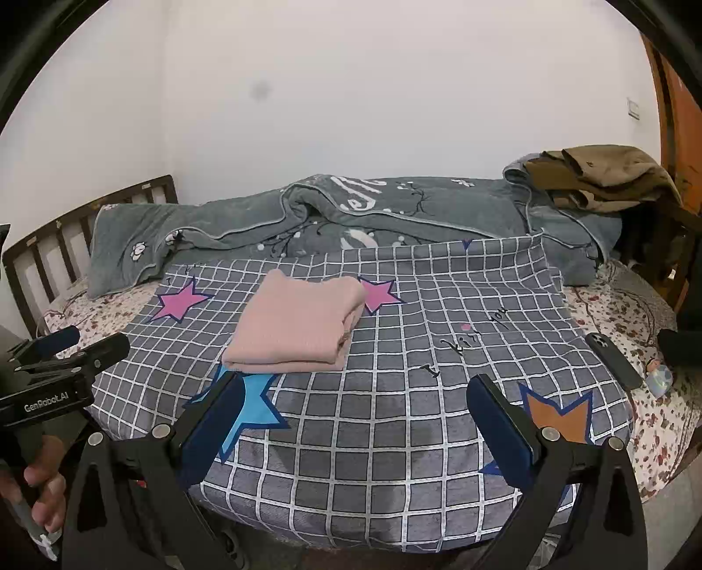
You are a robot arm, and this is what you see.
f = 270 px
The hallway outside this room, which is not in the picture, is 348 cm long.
[request] What depth would a depth sensor at the camera report for the garment at (299, 327) in mm? Number only.
[reply] 380
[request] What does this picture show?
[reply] Robot gripper arms reach over a bed with a checked cloth spread on it, a folded pink item on top, and a rumpled grey-green blanket along the back.
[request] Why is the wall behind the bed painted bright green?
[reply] It isn't green; the wall is white.
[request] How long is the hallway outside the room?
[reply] The hallway is 348 cm long.
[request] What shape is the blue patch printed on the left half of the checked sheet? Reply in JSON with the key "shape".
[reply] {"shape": "star"}
